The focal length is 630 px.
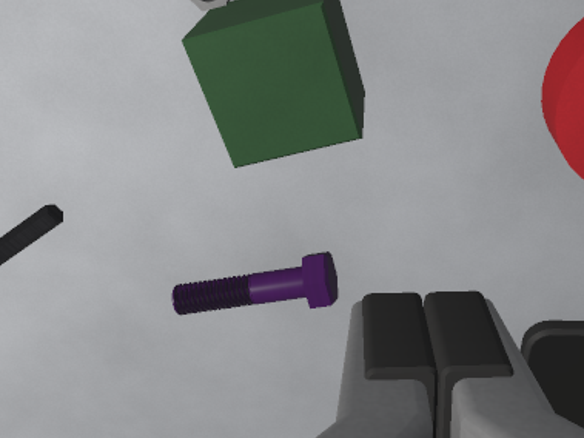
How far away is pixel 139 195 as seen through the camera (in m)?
0.231

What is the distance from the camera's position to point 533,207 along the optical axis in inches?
8.45

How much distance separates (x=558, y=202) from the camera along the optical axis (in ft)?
0.697

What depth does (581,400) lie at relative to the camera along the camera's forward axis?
0.821 ft

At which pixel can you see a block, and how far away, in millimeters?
[279, 71], 161 millimeters

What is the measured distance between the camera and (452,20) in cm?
18.5

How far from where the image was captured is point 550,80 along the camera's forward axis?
0.183 meters

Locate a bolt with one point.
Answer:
(262,287)

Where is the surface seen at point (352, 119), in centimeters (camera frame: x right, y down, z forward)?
(1.6, -2.6, 16.6)

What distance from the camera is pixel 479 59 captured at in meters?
0.190

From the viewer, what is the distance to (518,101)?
0.195 metres
